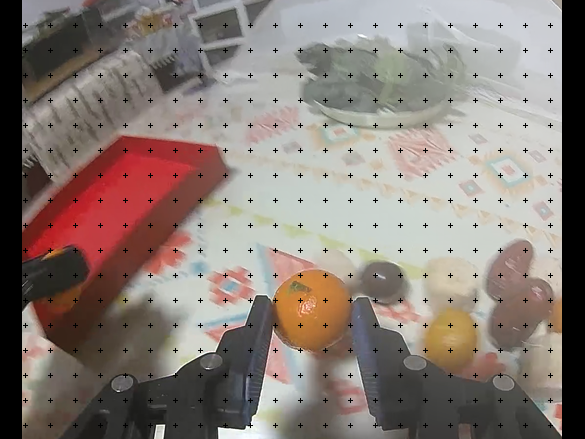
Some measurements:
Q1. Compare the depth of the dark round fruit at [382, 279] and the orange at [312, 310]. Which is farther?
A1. The dark round fruit.

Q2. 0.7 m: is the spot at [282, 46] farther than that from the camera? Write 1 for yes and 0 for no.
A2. 0

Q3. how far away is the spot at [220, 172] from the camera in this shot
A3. 0.288 m.

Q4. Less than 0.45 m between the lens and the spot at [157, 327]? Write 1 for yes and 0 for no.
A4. 1

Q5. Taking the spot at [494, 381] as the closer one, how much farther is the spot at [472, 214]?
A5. 0.143 m.

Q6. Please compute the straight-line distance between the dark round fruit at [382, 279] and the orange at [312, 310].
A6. 0.064 m.

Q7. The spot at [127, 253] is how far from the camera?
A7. 0.218 m.

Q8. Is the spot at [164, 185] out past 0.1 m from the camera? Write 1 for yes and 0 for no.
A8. 1

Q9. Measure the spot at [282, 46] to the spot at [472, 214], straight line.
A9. 0.460 m.

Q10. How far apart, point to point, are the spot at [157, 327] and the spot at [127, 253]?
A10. 0.068 m.

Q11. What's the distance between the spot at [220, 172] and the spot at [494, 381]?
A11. 0.276 m.

